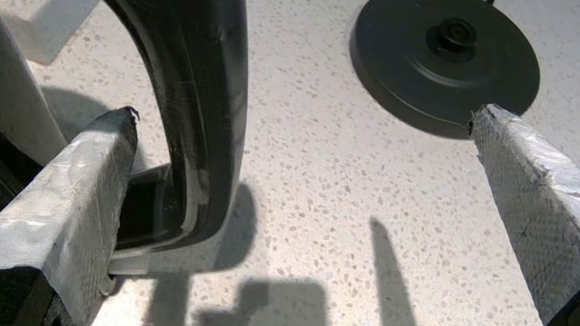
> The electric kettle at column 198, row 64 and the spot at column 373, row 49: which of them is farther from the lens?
the spot at column 373, row 49
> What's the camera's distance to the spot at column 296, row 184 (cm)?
26.9 cm
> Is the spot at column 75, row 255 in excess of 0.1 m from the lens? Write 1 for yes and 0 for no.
0
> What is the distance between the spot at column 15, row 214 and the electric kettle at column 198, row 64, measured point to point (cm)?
4.7 cm
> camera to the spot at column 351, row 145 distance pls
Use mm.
291 mm
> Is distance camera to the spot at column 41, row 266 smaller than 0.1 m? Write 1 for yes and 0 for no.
1
